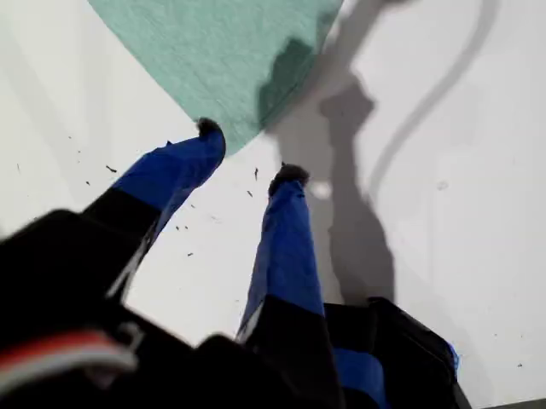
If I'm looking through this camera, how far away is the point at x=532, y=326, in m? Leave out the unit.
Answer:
0.250
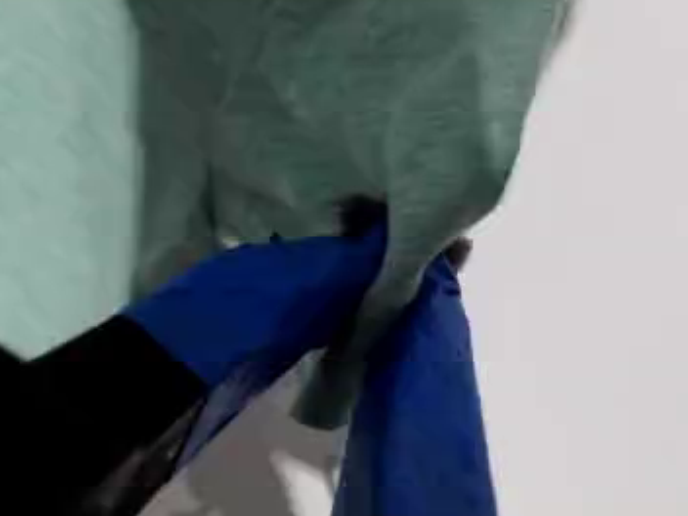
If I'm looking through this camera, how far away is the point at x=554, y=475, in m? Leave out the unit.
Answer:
0.194
